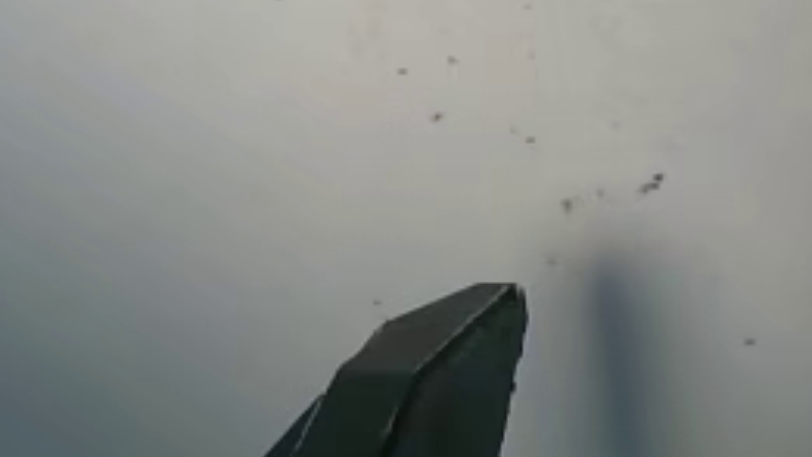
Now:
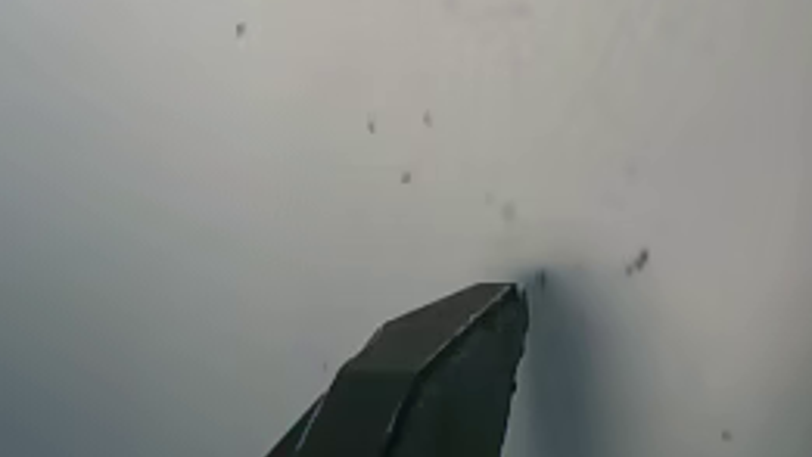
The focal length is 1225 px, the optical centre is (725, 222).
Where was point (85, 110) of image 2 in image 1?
[143, 85]
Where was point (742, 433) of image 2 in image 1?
[761, 337]
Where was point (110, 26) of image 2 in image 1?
[161, 5]
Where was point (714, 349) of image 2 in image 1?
[728, 258]
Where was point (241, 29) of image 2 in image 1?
out of view
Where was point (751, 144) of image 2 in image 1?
[744, 59]
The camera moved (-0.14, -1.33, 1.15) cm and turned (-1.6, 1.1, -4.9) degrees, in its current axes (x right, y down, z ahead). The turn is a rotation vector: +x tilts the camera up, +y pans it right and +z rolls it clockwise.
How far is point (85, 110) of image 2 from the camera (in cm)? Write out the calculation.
In image 1: (143, 85)
Lens distortion: too large to triangulate
Depth by eye ≈ 12.2 cm
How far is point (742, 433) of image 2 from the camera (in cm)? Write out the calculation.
In image 1: (761, 337)
Lens distortion: small
With the camera's turn undone = (761, 337) rotated by (1.6, -1.1, 4.9) degrees = (729, 304)
Disparity in y = 304 - 433 = -129 px
Pixels from centre = 304 - 222 = 82 px
Depth = (focal length · move down - pixels from centre · move ahead) / disparity = (1225 · (-1.33) - 82 · 1.15) / (-129) = (-1629.25 - 94.3) / (-129) = -1723.55 / (-129) = 13.4 cm
